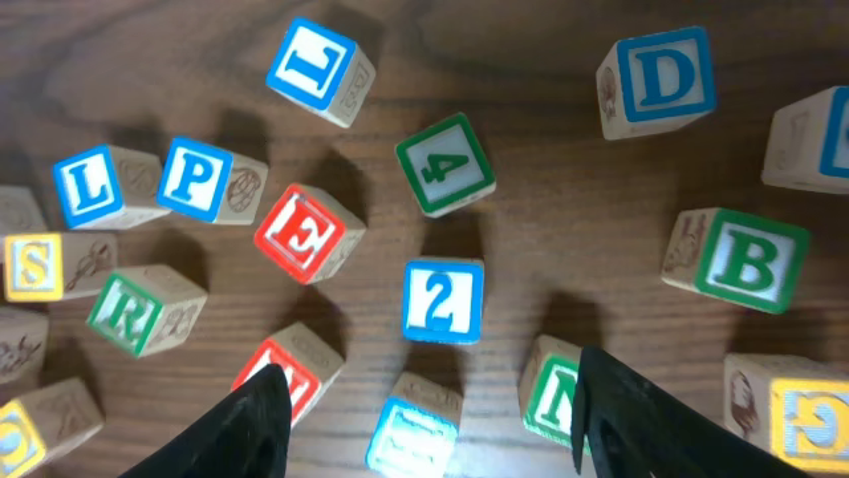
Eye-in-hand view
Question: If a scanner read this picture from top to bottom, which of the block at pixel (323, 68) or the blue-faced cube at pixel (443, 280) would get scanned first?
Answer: The block.

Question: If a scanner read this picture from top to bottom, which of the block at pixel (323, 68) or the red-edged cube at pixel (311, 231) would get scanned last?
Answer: The red-edged cube.

